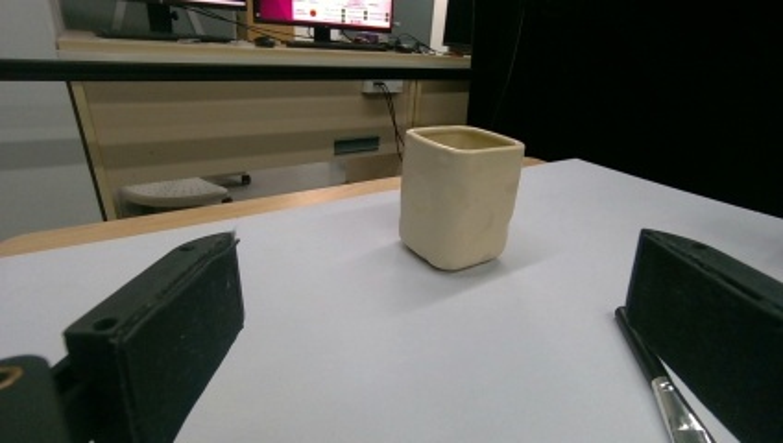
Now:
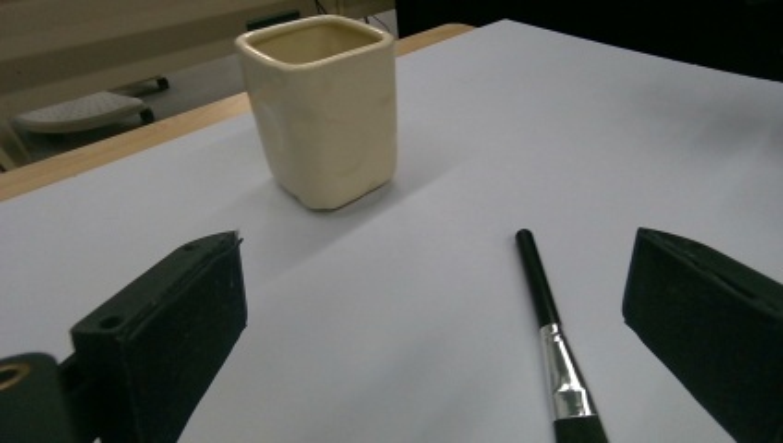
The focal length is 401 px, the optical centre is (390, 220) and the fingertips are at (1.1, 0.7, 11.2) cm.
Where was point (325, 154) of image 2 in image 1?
[462, 221]
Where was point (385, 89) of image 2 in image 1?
[513, 181]
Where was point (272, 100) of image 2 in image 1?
[429, 176]
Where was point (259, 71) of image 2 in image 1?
[425, 153]
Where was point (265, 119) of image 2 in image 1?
[416, 190]
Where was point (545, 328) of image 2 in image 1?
[656, 380]
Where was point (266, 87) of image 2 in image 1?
[428, 166]
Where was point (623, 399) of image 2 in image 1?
out of view
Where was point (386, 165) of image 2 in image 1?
[499, 243]
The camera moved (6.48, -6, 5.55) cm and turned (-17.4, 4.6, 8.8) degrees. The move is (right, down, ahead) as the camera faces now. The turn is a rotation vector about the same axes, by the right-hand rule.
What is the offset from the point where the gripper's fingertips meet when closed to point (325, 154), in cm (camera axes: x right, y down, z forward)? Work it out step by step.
In image 1: (462, 221)
Lens distortion: small
With the camera's turn undone = (462, 221) rotated by (17.4, -4.6, -8.8) degrees = (421, 87)
Disparity in x = 421 - 325 = 96 px
Pixels from centre = 421 - 390 = 31 px
Depth = (focal length * move right - pixels from centre * move ahead) / disparity = (401 * 6.48 - 31 * 5.55) / 96 = (2598.48 - 172.05) / 96 = 2426.43 / 96 = 25.3 cm
Right of the camera = (x - centre x) * depth / focal length = (325 - 390) * 25.3 / 401 = -4.1 cm
Down from the camera = (y - centre y) * depth / focal length = (154 - 220) * 25.3 / 401 = -4.2 cm
Offset = (right, down, depth) - fingertips = (-4.1, -4.2, 25.3) - (1.1, 0.7, 11.2) = (-5.2, -4.9, 14.1) cm
If I closed now, would that point be between the fingertips? no
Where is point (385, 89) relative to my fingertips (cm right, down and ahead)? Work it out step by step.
In image 1: (513, 181)
Lens distortion: small
With the camera's turn undone = (513, 181) rotated by (17.4, -4.6, -8.8) degrees = (470, 35)
Disparity in x = 470 - 385 = 85 px
Pixels from centre = 470 - 390 = 80 px
Depth = (focal length * move right - pixels from centre * move ahead) / disparity = (401 * 6.48 - 80 * 5.55) / 85 = (2598.48 - 444) / 85 = 2154.48 / 85 = 25.3 cm
Right of the camera = (x - centre x) * depth / focal length = (385 - 390) * 25.3 / 401 = -0.3 cm
Down from the camera = (y - centre y) * depth / focal length = (89 - 220) * 25.3 / 401 = -8.3 cm
Offset = (right, down, depth) - fingertips = (-0.3, -8.3, 25.3) - (1.1, 0.7, 11.2) = (-1.4, -9.0, 14.1) cm
If I closed now, would that point be between the fingertips? no
